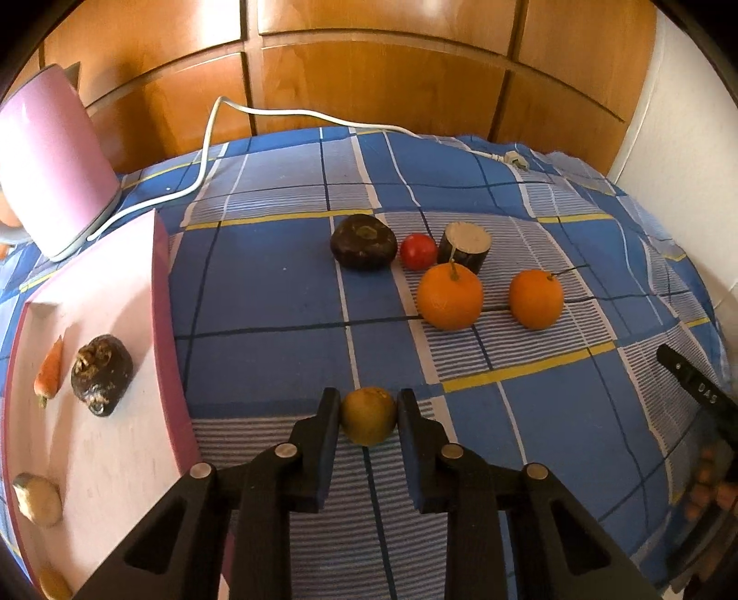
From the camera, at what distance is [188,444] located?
0.10 m

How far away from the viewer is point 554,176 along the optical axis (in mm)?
325

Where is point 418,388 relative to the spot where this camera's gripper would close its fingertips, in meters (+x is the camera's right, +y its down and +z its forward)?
(0.026, -0.001, 0.009)

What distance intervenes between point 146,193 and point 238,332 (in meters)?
0.26

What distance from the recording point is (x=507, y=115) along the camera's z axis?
0.34 metres

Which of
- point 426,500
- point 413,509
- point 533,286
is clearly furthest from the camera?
point 533,286

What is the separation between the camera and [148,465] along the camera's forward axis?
9.5 cm

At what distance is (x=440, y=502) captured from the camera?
0.06m

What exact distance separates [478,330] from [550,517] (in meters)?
0.13

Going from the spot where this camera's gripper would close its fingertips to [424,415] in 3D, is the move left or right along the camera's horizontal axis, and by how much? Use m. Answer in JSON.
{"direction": "right", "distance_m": 0.028}

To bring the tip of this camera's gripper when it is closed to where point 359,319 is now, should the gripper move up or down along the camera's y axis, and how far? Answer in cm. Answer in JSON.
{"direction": "up", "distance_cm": 3.6}

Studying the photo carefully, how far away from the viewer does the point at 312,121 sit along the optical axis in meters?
0.30

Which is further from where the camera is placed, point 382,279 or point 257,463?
point 382,279

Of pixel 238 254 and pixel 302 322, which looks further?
pixel 238 254

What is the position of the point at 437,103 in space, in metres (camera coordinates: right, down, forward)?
(0.105, -0.324, 0.319)

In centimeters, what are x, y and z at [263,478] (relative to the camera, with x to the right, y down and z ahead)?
(-2.7, 4.0, 6.2)

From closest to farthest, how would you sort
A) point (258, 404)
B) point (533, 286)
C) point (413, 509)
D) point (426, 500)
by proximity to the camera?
point (426, 500) < point (413, 509) < point (258, 404) < point (533, 286)

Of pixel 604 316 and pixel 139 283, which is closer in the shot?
pixel 139 283

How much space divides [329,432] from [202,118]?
43.2 cm

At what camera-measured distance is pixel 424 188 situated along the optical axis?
25.0 cm

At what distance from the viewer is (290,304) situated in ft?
0.54

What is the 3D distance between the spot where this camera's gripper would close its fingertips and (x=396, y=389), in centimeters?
1.7

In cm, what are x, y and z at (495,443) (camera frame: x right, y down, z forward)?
(6.4, 6.1, 12.2)

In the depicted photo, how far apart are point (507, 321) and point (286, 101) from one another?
38.2cm

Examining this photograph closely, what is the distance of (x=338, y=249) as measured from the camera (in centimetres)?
17.3

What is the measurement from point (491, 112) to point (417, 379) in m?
0.45

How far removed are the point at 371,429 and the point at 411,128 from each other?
421mm
